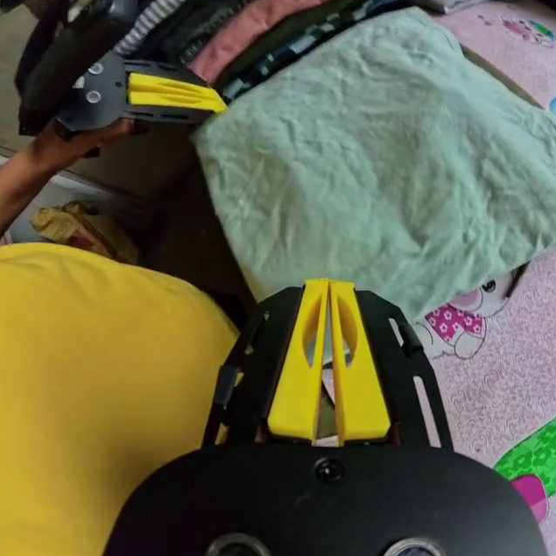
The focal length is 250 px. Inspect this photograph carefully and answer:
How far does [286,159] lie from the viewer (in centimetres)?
25.2

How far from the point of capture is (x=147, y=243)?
6.714 feet

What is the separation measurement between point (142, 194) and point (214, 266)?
113.8 centimetres

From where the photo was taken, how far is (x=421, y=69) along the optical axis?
0.629 ft

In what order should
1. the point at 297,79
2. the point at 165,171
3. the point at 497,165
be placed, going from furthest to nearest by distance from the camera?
the point at 165,171, the point at 297,79, the point at 497,165

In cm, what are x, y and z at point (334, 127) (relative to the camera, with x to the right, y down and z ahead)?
(5.5, -16.3, 23.4)

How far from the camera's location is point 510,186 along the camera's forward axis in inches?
6.21

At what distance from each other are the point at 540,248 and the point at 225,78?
0.48 meters

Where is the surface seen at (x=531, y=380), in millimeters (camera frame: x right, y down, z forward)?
(288, 122, 171)

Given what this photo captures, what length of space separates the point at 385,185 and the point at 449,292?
0.12 m

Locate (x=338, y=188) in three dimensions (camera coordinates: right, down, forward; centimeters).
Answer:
(5.7, -8.7, 22.7)

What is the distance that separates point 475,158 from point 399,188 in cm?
8.6

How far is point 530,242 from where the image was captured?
0.16 meters

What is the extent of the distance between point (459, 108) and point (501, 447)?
395mm

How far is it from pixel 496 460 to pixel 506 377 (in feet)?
0.38

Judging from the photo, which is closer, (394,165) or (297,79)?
(394,165)

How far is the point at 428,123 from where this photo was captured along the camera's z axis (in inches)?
7.32

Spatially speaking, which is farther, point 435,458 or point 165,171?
point 165,171

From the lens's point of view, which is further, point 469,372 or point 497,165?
point 469,372

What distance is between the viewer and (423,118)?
0.19 m

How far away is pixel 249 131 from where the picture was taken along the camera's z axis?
0.28 m

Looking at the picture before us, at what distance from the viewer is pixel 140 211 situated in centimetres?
202.9

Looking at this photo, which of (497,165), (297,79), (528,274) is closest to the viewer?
(497,165)
